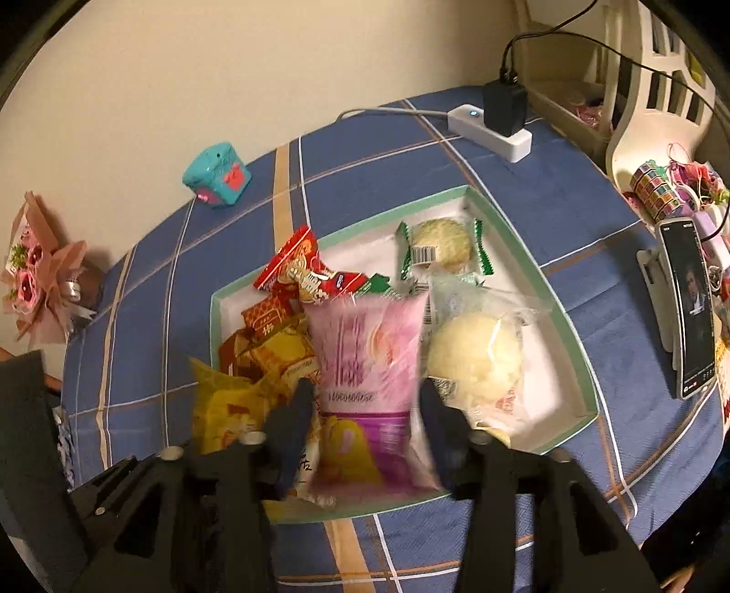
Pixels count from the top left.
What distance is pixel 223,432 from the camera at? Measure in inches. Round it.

6 in

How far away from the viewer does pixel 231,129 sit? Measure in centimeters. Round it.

37 cm

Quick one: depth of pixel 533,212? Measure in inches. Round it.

9 in

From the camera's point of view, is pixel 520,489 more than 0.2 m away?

No

